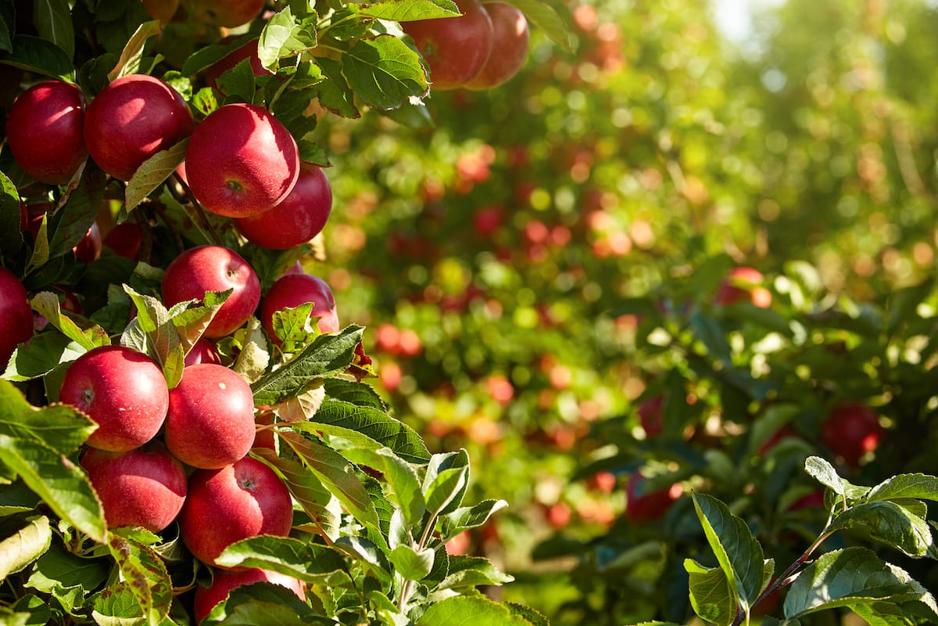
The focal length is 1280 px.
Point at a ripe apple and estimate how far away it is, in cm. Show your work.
Pixel: (241, 160)
Edges: (196, 199), (283, 126)
Span in the image = sqrt((283 - 196)^2 + (199 - 126)^2) = 114 px
True span: about 7.6 cm
Distance = focal length * true span / span in the image = 1280 * 7.6 / 114 = 85.3 cm
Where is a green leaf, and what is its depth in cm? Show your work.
Pixel: (286, 558)
Edges: (223, 550), (344, 566)
Span in the image = sqrt((344 - 223)^2 + (566 - 550)^2) = 122 px
True span: about 7.4 cm
Distance = focal length * true span / span in the image = 1280 * 7.4 / 122 = 77.6 cm
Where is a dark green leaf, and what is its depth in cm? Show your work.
Pixel: (384, 72)
Edges: (342, 55), (427, 90)
Span in the image = sqrt((427 - 342)^2 + (90 - 55)^2) = 92 px
True span: about 6.6 cm
Distance = focal length * true span / span in the image = 1280 * 6.6 / 92 = 91.8 cm
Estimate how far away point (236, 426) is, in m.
0.801
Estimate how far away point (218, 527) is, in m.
0.820
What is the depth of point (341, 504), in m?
0.845
